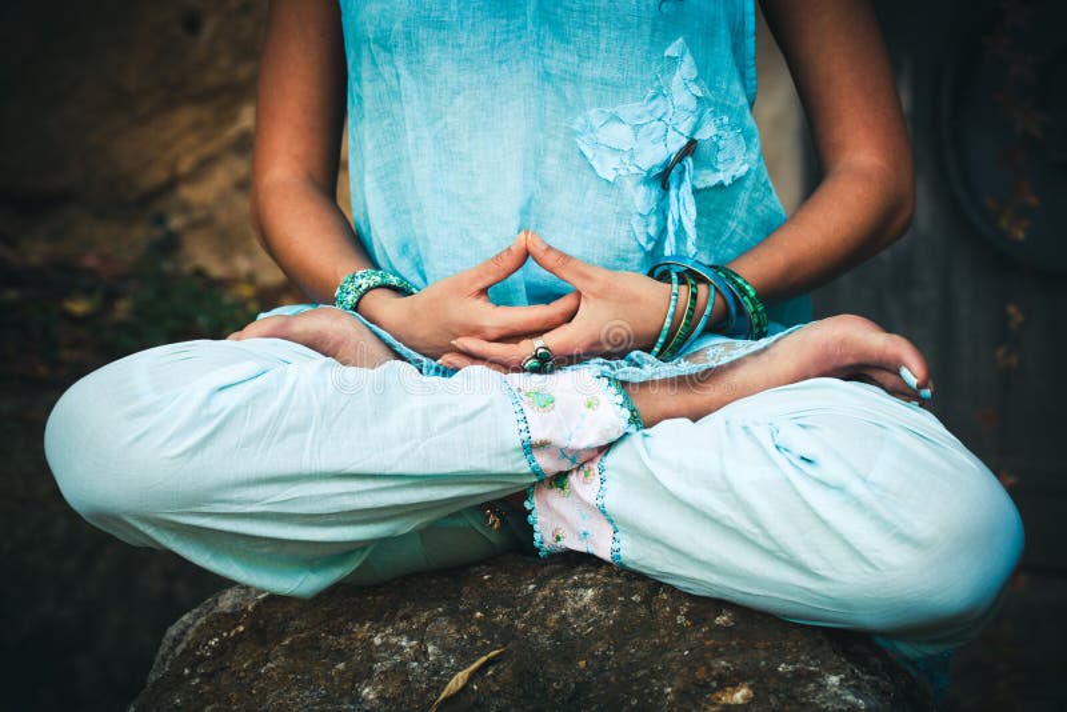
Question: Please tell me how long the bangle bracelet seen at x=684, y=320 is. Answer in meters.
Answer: 0.07 meters

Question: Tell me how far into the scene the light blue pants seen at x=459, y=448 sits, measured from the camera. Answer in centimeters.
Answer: 94 centimeters

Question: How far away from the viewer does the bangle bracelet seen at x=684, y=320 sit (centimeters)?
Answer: 105 centimeters

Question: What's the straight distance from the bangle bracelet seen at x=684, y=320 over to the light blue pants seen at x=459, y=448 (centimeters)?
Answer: 22 centimeters

